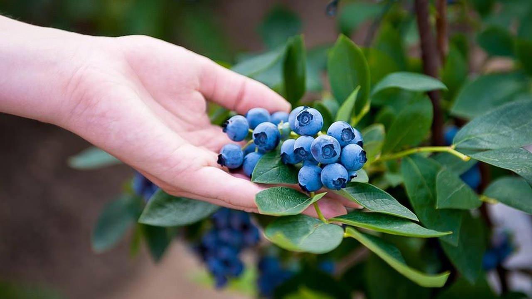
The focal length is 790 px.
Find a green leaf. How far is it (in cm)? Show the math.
Position in the image: (387, 224)
Edges: (328, 219), (451, 233)
Size in the image = √((451 − 328)² + (233 − 219)²) = 124 px
Real size ≈ 6.1 cm
Distance = focal length × real size / size in the image = 790 × 6.1 / 124 = 38.9 cm
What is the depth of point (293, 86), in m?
0.519
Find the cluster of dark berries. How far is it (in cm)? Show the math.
Position in the image: (304, 149)
Edges: (223, 130), (366, 159)
Size in the image = √((366 − 223)² + (159 − 130)²) = 146 px
Real size ≈ 7.7 cm
Distance = focal length × real size / size in the image = 790 × 7.7 / 146 = 41.7 cm
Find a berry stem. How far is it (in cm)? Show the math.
Position in the image: (424, 150)
Edges: (375, 160), (469, 156)
Size in the image = √((469 − 375)² + (160 − 156)²) = 94 px
Real size ≈ 5.6 cm
Distance = focal length × real size / size in the image = 790 × 5.6 / 94 = 47.1 cm
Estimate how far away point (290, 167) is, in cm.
43.1
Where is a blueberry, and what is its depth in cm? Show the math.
Position in the image: (326, 149)
Edges: (312, 142), (339, 156)
Size in the image = √((339 − 312)² + (156 − 142)²) = 30 px
Real size ≈ 1.6 cm
Distance = focal length × real size / size in the image = 790 × 1.6 / 30 = 42.1 cm
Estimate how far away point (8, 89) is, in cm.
46.7
